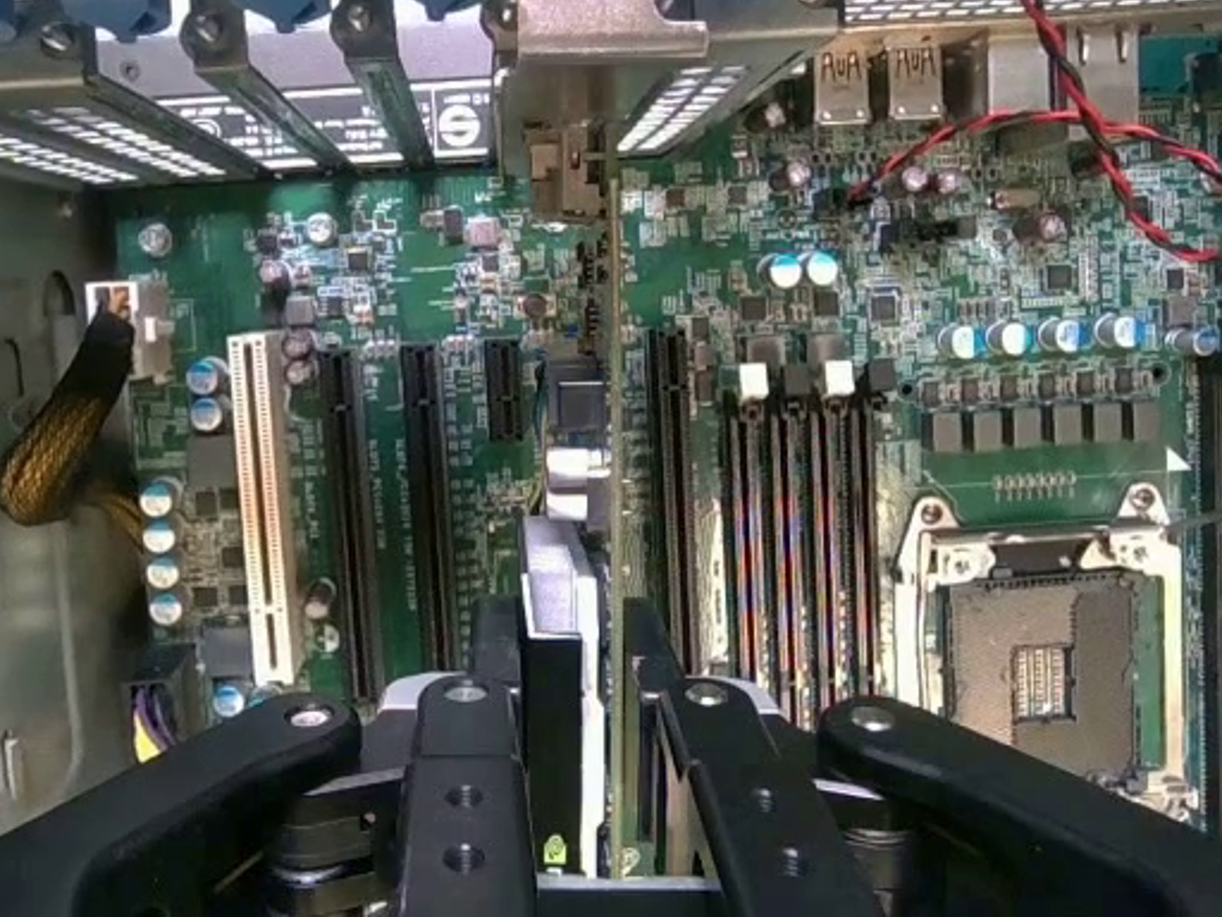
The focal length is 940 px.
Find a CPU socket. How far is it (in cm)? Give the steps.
Position in the image: (1027, 667)
Edges: (896, 662), (1182, 647)
Size in pixels = sqrt((1182 - 896)^2 + (662 - 647)^2) = 286 px
Physical size: about 7.5 cm
Distance = focal length * physical size / size in pixels = 940 * 7.5 / 286 = 24.7 cm
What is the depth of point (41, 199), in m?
0.211
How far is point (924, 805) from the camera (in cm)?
9.3
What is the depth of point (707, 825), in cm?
8.2
